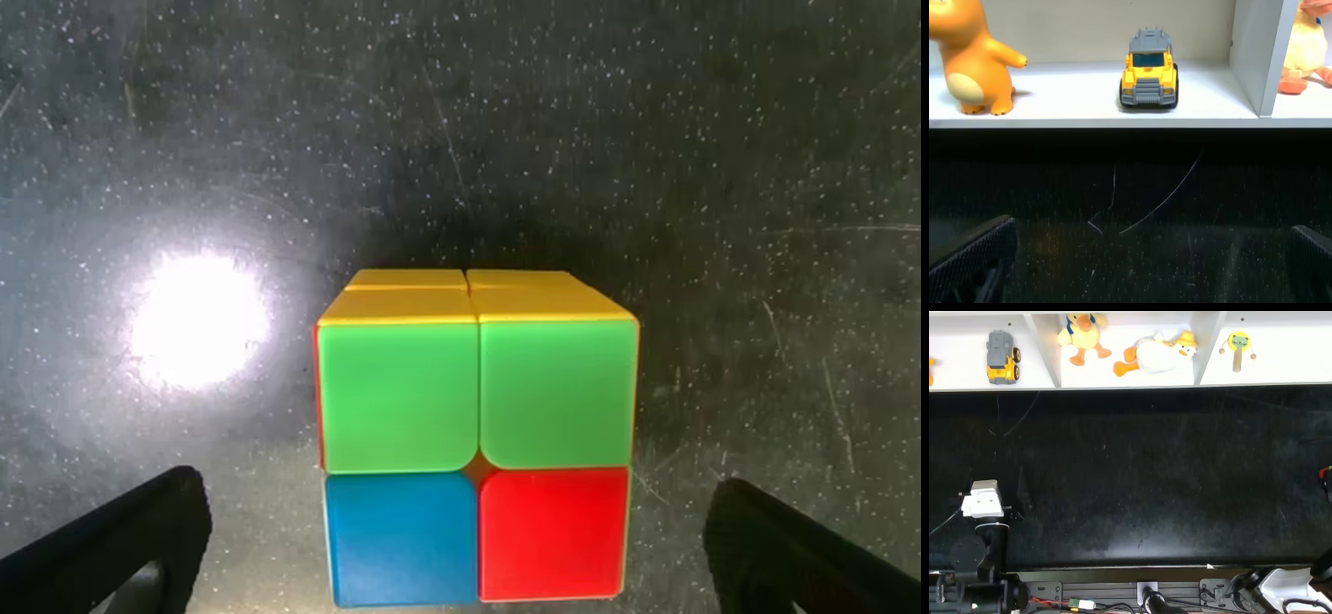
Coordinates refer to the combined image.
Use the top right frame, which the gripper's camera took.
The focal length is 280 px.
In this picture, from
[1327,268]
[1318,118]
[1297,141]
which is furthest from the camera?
[1297,141]

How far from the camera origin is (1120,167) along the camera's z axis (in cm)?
38.0

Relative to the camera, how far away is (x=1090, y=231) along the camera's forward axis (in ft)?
0.95

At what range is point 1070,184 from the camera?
0.36 metres

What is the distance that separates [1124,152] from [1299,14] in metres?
0.27

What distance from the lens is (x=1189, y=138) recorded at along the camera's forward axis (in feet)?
1.40

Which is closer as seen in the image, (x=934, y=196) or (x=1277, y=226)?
(x=1277, y=226)

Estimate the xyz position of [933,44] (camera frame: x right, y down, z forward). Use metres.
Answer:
(-0.331, -0.180, 0.475)

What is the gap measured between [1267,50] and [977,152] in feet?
1.37

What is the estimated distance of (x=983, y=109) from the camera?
330mm

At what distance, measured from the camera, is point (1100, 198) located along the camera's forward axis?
0.33 meters

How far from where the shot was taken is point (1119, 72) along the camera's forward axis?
1.346ft

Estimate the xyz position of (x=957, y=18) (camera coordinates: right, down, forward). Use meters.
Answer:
(-0.156, -0.119, 0.253)

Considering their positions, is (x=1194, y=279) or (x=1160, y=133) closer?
(x=1194, y=279)

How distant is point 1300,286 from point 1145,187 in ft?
0.85

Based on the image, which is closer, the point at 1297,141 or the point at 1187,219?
the point at 1187,219

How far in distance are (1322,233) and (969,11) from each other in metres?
0.40

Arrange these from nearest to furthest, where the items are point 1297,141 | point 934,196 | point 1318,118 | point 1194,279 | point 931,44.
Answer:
1. point 1194,279
2. point 1318,118
3. point 934,196
4. point 1297,141
5. point 931,44

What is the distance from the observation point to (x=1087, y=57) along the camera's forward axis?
46.2 cm

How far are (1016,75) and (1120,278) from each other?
335 millimetres

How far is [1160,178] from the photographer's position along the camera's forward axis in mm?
355

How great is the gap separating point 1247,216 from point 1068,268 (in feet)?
0.62

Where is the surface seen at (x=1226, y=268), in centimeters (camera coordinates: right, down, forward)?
(8.5, 10.3, 24.5)
